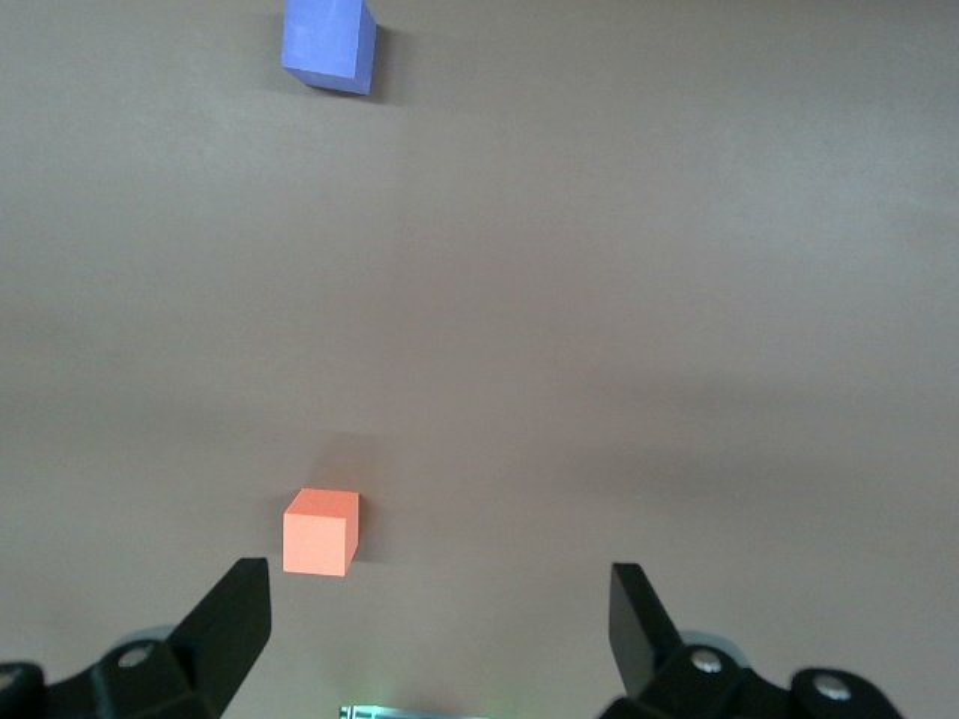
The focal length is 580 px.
**Which way in the frame, right or left, does the orange block at (321, 520) need to be nudged to align with the gripper?**
right

**Should the gripper move right or left so that it ends up farther from the blue block at (327, 33)?**
right

**For the orange block at (321, 520) to reach the blue block at (327, 33), which vertical direction in the image does it need to move?**
up

